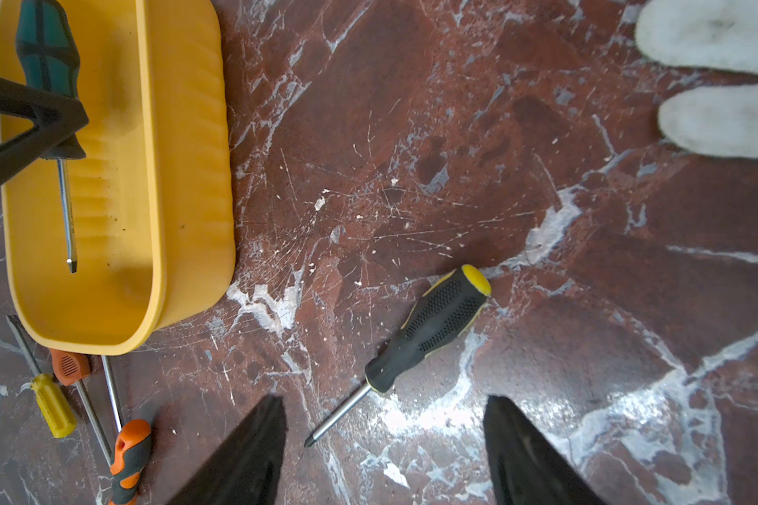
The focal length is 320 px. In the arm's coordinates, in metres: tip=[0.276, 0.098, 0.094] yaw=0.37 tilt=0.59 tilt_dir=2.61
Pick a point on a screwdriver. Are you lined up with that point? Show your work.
Screwdriver: at (448, 305)
Going straight down, the gripper lands at: (435, 336)
Error right in the picture ≈ 0.007 m
Error up in the picture ≈ 0.015 m
Picture right, in the arm's axes = (cos(yaw), sin(yaw)) = (cos(0.37), sin(0.37)) = (0.932, 0.362)
Picture up, in the arm's axes = (-sin(yaw), cos(yaw)) = (-0.362, 0.932)
Move = error right × picture right + error up × picture up = 0.007 × (0.932, 0.362) + 0.015 × (-0.362, 0.932) = (0.001, 0.017) m
Target = tip + move = (0.276, 0.098) + (0.001, 0.017) = (0.277, 0.115) m
Length of the move = √(0.001² + 0.017²) = 0.017 m
Lined up (within 0.02 m)? 0.017 < 0.02, so yes
